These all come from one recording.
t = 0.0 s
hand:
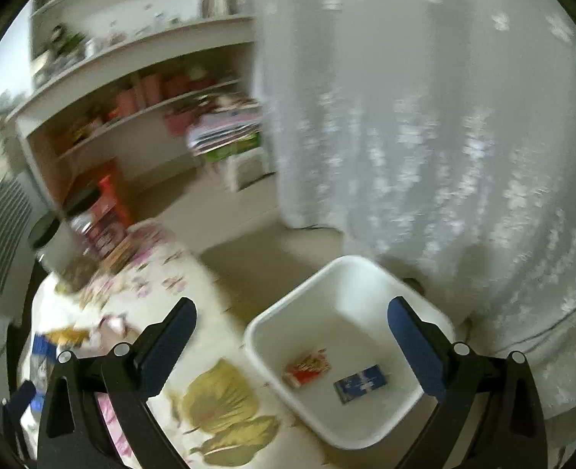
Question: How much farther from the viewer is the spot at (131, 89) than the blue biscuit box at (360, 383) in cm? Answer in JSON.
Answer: {"estimate_cm": 32}

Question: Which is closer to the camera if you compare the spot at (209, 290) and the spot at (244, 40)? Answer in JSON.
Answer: {"estimate": "spot at (209, 290)"}

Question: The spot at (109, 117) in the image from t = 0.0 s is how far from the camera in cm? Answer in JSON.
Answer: {"estimate_cm": 72}

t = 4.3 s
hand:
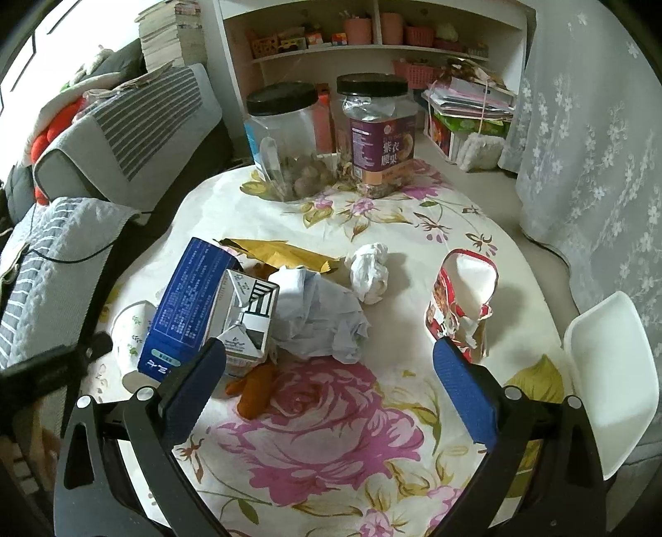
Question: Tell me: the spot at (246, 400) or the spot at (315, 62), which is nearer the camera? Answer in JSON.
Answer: {"estimate": "spot at (246, 400)"}

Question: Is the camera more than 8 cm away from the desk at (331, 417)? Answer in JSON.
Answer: {"estimate": true}

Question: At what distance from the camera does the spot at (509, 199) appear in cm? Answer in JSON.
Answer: {"estimate_cm": 69}

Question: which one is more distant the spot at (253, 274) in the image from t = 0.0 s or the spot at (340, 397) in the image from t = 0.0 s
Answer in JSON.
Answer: {"estimate": "spot at (253, 274) in the image from t = 0.0 s"}

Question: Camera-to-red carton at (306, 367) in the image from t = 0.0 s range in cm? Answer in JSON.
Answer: {"estimate_cm": 43}

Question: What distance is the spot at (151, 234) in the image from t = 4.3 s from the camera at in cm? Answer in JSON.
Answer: {"estimate_cm": 47}

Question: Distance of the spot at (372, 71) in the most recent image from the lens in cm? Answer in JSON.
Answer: {"estimate_cm": 86}

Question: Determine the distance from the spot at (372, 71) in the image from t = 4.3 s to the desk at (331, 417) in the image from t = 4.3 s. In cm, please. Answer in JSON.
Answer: {"estimate_cm": 121}

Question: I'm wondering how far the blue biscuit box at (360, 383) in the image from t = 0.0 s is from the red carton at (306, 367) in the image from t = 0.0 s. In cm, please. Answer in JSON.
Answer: {"estimate_cm": 12}

